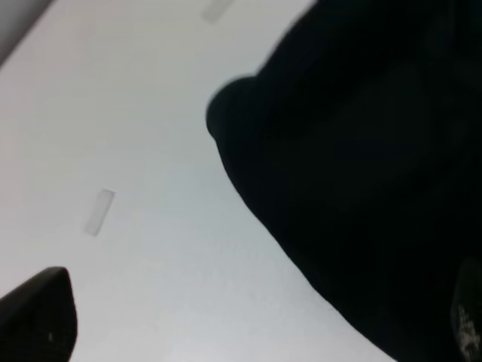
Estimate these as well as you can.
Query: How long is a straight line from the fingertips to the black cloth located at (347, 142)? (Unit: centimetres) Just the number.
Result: 16.1
